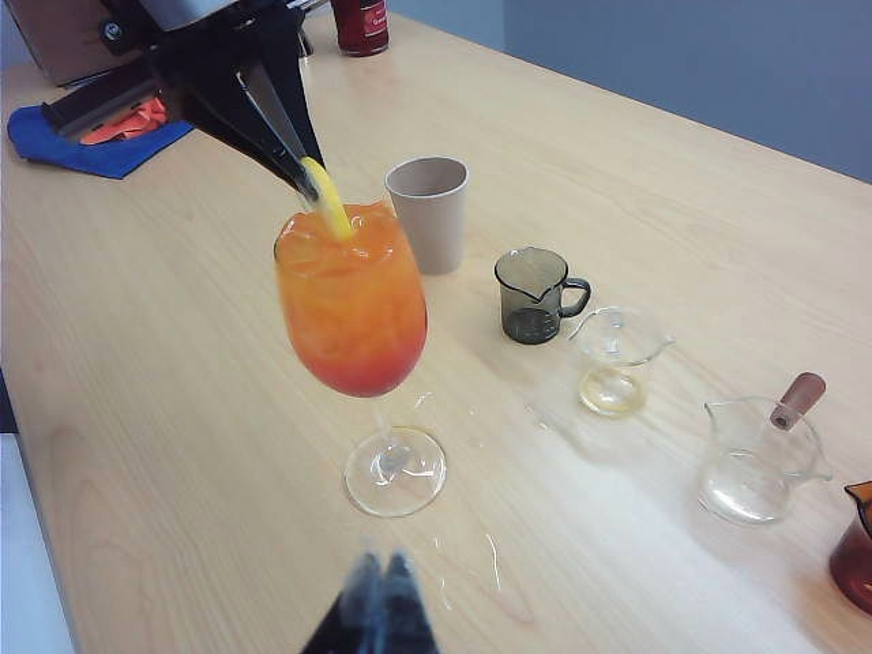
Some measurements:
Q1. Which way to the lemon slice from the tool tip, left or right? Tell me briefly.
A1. The lateral correction needed for the lemon slice is to the left.

